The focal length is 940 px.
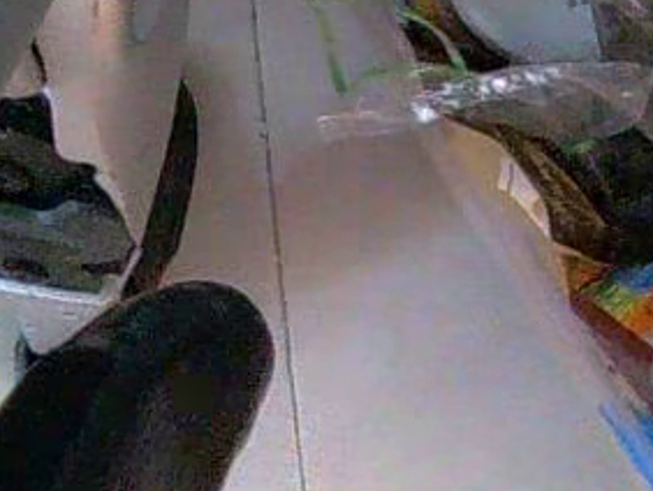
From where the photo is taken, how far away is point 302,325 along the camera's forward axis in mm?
564

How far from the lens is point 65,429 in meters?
0.070

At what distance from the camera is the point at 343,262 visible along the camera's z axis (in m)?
0.568

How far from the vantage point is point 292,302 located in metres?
0.567

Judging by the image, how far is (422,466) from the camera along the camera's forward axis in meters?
0.550

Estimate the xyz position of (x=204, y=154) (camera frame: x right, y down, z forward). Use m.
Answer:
(-0.072, -0.056, 0.577)

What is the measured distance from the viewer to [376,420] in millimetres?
553

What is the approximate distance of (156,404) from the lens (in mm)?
77

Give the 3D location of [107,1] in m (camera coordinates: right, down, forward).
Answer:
(-0.055, -0.063, 0.245)

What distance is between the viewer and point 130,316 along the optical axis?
0.281 feet

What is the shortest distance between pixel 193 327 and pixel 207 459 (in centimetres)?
1.4

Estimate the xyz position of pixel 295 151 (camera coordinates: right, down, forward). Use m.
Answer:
(-0.018, -0.057, 0.570)

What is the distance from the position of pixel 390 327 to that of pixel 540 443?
0.112 m

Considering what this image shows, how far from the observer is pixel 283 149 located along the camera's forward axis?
571 millimetres
